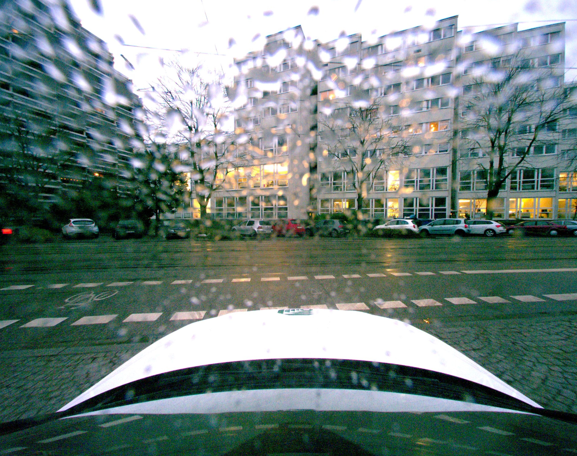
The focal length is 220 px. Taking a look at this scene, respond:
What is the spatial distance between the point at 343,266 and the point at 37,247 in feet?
65.1

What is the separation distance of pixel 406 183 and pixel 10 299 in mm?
32978

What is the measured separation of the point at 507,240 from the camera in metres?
14.0

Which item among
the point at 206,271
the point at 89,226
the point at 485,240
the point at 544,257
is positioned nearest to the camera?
the point at 206,271

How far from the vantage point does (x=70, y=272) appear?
6.16 metres

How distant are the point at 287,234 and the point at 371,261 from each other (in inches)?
410

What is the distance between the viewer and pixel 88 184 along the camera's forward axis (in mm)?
46225

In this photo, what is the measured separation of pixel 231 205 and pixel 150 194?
42.5 ft

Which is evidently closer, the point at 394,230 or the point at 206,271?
the point at 206,271

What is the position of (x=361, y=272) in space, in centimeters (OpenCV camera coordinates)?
(202, 121, 594)

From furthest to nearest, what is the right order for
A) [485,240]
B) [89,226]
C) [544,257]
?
[89,226] → [485,240] → [544,257]

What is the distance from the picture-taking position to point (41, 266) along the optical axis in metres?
6.93

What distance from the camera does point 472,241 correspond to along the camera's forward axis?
13511 mm

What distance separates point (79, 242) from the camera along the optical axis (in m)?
14.3

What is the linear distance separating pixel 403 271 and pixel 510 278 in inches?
94.5

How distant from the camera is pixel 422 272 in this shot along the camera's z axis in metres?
5.91

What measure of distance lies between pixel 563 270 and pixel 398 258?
4185mm

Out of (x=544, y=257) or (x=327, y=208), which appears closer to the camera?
(x=544, y=257)

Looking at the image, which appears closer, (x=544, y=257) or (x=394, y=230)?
(x=544, y=257)

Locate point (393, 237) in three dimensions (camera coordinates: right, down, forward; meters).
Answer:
(8.08, 0.73, 16.40)

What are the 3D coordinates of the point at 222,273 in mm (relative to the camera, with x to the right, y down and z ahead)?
(-1860, 1280, 6147)

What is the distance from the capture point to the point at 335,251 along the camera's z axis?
9.40 m

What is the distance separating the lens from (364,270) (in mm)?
6287
